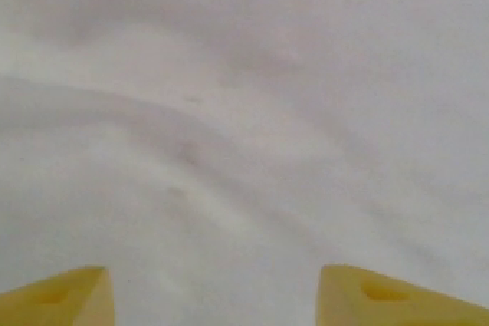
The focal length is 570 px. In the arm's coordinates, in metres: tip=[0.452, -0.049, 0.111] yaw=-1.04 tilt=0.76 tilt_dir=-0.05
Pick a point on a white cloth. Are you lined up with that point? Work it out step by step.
White cloth: pixel (252, 49)
Spot straight below the gripper: (78, 241)
Gap right in the picture ≈ 0.062 m
Gap up in the picture ≈ 0.066 m
Picture right, in the arm's axes = (cos(yaw), sin(yaw)) = (cos(-1.04), sin(-1.04)) = (0.506, -0.862)
Picture up, in the arm's axes = (-sin(yaw), cos(yaw)) = (0.862, 0.506)
Move = gap right · picture right + gap up · picture up = 0.062 · (0.506, -0.862) + 0.066 · (0.862, 0.506) = (0.088, -0.020) m
New position = tip + move = (0.452, -0.049) + (0.088, -0.020) = (0.540, -0.069) m
Distance to move = √(0.088² + (-0.020)²) = 0.090 m
Lined up (within 0.02 m)? 0.090 ≥ 0.02, so no
